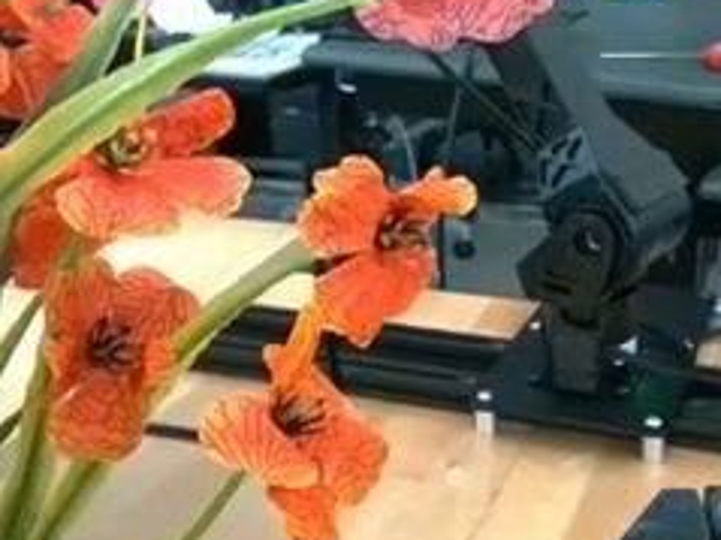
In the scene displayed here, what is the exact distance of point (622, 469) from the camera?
1.815ft

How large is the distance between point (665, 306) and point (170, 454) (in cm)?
34.3

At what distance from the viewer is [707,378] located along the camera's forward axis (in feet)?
1.972

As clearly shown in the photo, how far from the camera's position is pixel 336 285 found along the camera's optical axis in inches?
6.43

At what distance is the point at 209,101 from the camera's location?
0.595 ft

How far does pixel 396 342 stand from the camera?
0.698 metres

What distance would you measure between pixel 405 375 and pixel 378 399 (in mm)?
24

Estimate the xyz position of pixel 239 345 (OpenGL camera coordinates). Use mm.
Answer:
(-80, -54, -714)

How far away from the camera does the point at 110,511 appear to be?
56.7 cm

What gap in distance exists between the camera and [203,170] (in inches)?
7.10

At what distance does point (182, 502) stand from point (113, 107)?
0.446m

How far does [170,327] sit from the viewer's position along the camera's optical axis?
0.662 feet

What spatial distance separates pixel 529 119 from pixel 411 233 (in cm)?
41.0

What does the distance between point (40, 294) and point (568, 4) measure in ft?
3.495

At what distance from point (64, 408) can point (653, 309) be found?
0.542 m

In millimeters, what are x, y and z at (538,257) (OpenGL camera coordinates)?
(105, 7, -571)

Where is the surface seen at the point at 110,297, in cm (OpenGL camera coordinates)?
(-4.5, -0.6, -19.8)

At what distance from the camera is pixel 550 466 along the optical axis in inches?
22.22
